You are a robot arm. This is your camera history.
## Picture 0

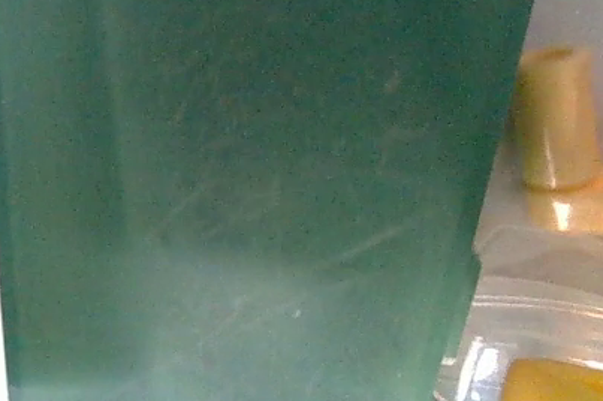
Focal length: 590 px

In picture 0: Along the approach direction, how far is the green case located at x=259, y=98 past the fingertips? 0.6 centimetres
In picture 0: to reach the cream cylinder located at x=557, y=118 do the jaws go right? Yes
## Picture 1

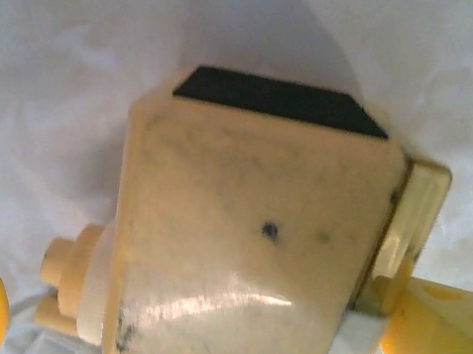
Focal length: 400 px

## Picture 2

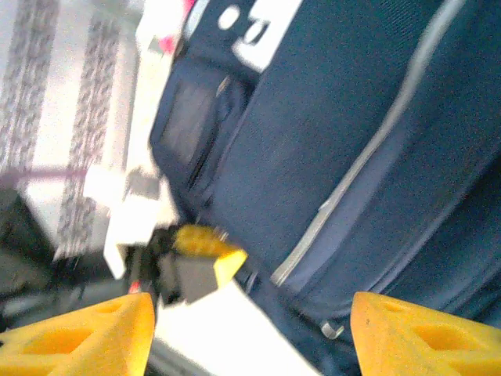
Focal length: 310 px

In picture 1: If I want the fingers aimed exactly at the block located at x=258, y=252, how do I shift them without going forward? Right by 1.2 centimetres / up by 2.4 centimetres
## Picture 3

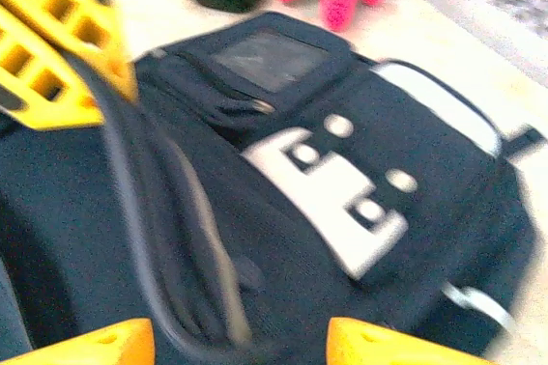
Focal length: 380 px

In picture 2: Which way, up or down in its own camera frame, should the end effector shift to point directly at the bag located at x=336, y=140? Up
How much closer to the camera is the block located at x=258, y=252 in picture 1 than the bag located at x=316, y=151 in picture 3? 20.4 centimetres
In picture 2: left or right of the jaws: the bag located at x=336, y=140 Right
